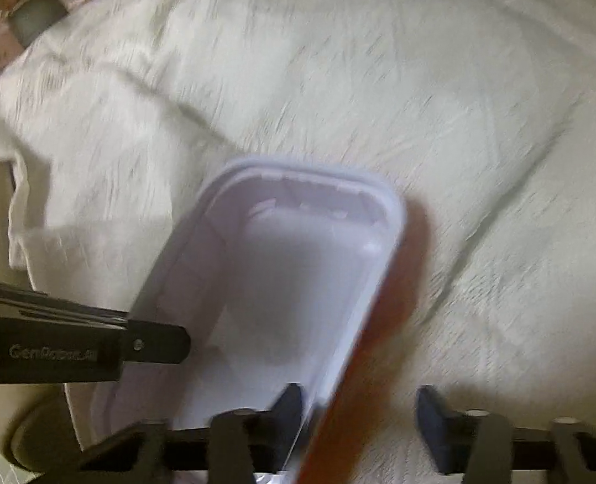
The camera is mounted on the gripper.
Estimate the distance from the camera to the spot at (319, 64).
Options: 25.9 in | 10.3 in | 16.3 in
10.3 in
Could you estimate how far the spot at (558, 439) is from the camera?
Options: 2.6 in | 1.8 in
2.6 in
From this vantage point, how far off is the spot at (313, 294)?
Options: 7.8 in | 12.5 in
7.8 in
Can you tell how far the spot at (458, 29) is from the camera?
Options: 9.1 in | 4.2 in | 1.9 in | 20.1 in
9.1 in
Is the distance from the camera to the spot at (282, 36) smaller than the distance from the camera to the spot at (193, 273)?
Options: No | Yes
No
